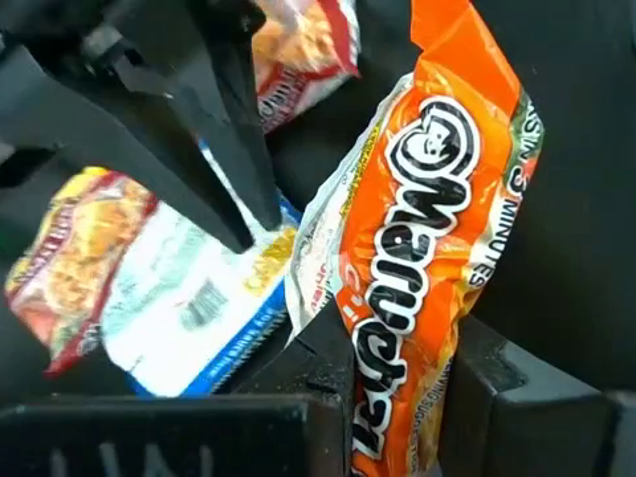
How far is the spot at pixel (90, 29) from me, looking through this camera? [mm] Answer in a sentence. The spot at pixel (90, 29) is at a depth of 139 millimetres.
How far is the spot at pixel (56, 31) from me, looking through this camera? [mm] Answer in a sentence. The spot at pixel (56, 31) is at a depth of 132 millimetres.
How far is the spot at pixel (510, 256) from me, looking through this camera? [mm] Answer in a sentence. The spot at pixel (510, 256) is at a depth of 175 millimetres.
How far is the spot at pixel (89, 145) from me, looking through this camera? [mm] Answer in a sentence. The spot at pixel (89, 145) is at a depth of 137 millimetres.
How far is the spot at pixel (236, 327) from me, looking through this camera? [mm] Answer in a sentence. The spot at pixel (236, 327) is at a depth of 216 millimetres.
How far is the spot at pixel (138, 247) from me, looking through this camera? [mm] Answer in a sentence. The spot at pixel (138, 247) is at a depth of 252 millimetres.
